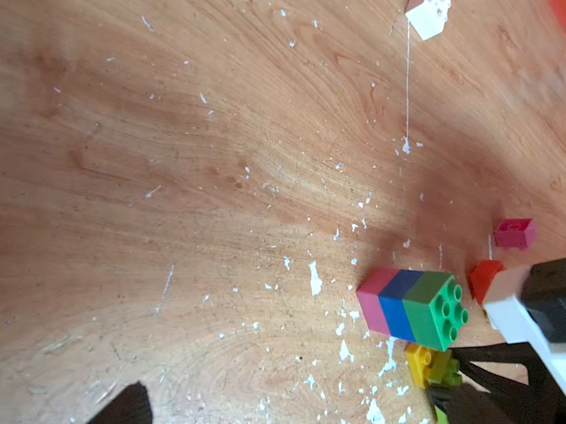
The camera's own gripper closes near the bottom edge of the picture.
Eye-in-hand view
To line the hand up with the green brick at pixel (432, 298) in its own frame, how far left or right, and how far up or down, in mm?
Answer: 79 mm right; 47 mm down
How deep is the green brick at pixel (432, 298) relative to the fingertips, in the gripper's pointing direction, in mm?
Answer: 94 mm
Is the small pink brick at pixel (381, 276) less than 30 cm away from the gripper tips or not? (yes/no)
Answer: yes
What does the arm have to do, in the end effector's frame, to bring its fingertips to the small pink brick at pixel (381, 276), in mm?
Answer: 60 mm right; 64 mm down; 135 mm forward
